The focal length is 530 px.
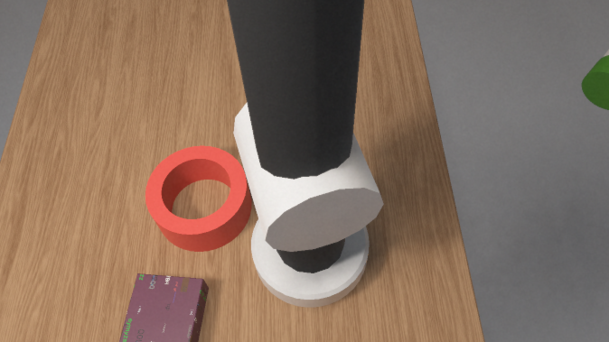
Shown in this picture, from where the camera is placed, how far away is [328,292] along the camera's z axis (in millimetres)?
537

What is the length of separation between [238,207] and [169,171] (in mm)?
93

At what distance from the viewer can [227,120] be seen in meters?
0.69

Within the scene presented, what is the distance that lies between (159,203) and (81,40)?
340 mm

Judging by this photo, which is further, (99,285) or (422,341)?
(99,285)

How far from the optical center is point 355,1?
0.26 meters

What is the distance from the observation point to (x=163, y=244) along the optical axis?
60.7cm

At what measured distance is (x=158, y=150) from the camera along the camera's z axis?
2.206ft

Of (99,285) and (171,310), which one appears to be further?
(99,285)

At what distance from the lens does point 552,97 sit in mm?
1784

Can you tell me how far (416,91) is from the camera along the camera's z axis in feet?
2.32

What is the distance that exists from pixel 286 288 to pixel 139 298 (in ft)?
0.49

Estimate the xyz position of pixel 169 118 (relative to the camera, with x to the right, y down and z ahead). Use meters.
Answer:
(-0.176, -0.068, 0.697)

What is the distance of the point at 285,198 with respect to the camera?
14.88 inches

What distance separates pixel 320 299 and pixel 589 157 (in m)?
1.44

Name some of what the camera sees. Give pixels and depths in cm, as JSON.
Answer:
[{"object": "box", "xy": [163, 323], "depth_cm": 53.0}]

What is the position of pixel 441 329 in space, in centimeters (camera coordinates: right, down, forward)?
(14.1, 16.4, 54.8)
